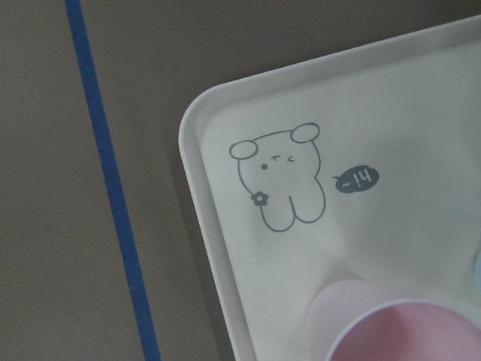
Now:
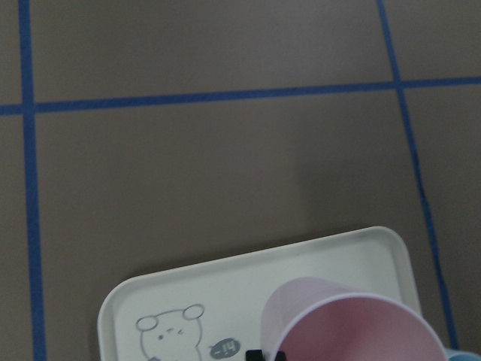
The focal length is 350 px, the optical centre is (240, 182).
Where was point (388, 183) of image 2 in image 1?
out of view
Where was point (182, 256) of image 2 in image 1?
[280, 60]
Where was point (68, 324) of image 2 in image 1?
[143, 156]
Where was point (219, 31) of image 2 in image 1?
out of view
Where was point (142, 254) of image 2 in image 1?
[225, 62]
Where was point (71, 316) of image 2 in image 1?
[146, 145]
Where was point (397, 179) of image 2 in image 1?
out of view
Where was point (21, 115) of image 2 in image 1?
out of view
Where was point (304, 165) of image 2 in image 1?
out of view
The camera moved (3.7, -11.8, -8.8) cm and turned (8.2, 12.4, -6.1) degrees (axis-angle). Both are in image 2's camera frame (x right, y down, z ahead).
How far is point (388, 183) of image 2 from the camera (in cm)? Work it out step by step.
Same point in image 1: out of view, so can't triangulate
Depth ~ 39.9 cm
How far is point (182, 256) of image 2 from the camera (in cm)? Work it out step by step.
Same point in image 1: (280, 60)
Lens distortion: small
Corrected for the turn = (280, 60) rotated by (-8.2, -12.4, 6.1) degrees = (214, 115)
Disparity in y = 115 - 256 = -141 px
Pixels from centre = 115 - 182 = -67 px
Depth = (focal length * move down - pixels from centre * move ahead) / disparity = (350 * (-11.8) - (-67) * (-8.8)) / (-141) = (-4130 - 589.6) / (-141) = -4719.6 / (-141) = 33.5 cm
